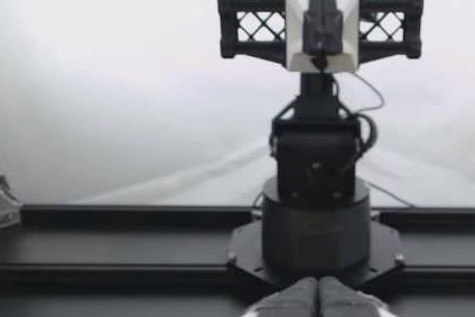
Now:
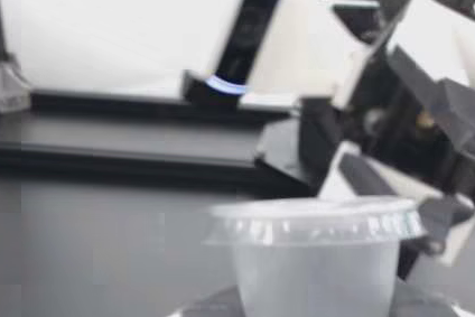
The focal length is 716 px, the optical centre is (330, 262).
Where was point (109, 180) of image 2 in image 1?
[104, 291]
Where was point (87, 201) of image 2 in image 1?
[89, 312]
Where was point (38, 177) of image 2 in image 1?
[42, 293]
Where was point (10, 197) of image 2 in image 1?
[22, 314]
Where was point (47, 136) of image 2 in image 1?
[42, 251]
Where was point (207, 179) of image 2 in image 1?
[188, 283]
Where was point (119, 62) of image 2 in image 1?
[95, 173]
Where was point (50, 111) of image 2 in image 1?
[40, 225]
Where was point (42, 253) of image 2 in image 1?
out of view
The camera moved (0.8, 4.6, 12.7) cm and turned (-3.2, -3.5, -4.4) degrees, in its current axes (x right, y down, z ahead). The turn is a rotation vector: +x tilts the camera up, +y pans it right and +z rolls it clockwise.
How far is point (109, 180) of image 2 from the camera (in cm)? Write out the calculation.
In image 1: (104, 291)
Lens distortion: small
With the camera's turn undone = (104, 291) rotated by (3.2, 3.5, 4.4) degrees = (151, 235)
Parallax in y = 235 - 180 = 55 px
Pixels from centre = 235 - 262 = -27 px
Depth = (focal length * move down - pixels from centre * move ahead) / parallax = (716 * 4.6 - (-27) * 12.7) / 55 = (3293.6 - (-342.9)) / 55 = 3636.5 / 55 = 66.1 cm
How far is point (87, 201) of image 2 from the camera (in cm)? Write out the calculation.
In image 1: (89, 312)
Lens distortion: small
With the camera's turn undone = (89, 312) rotated by (3.2, 3.5, 4.4) degrees = (136, 255)
Parallax in y = 255 - 201 = 54 px
Pixels from centre = 255 - 262 = -7 px
Depth = (focal length * move down - pixels from centre * move ahead) / parallax = (716 * 4.6 - (-7) * 12.7) / 54 = (3293.6 - (-88.9)) / 54 = 3382.5 / 54 = 62.6 cm
